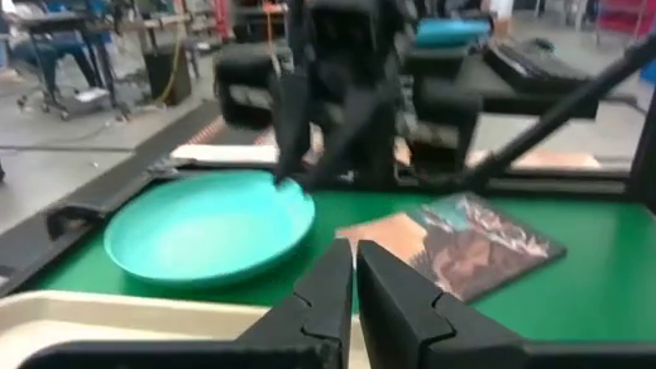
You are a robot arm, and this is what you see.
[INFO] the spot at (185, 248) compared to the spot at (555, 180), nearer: the spot at (185, 248)
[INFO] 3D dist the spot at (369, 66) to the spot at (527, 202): 40.3 cm
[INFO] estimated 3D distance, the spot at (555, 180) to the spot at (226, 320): 50.3 cm
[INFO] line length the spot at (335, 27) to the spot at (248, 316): 25.6 cm
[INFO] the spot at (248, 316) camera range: 36.7 cm
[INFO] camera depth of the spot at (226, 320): 37.0 cm
